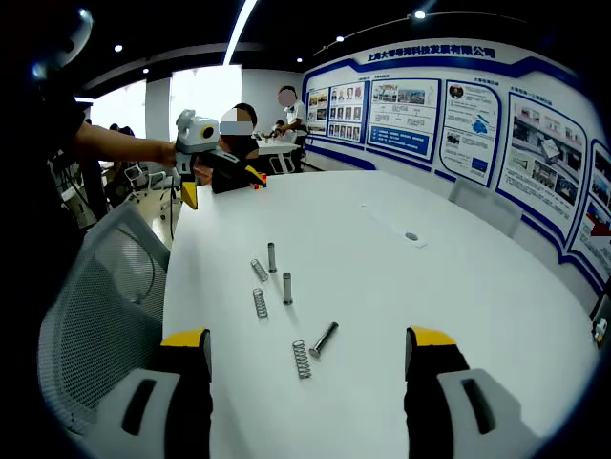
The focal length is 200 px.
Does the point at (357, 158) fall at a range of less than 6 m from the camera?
Yes
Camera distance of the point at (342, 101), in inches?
Approx. 117.2 in
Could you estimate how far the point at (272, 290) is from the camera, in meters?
Approx. 0.327 m
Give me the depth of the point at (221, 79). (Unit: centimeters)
Approx. 320.3 cm
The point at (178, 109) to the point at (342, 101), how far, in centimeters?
Approx. 351.3 cm
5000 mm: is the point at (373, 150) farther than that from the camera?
No
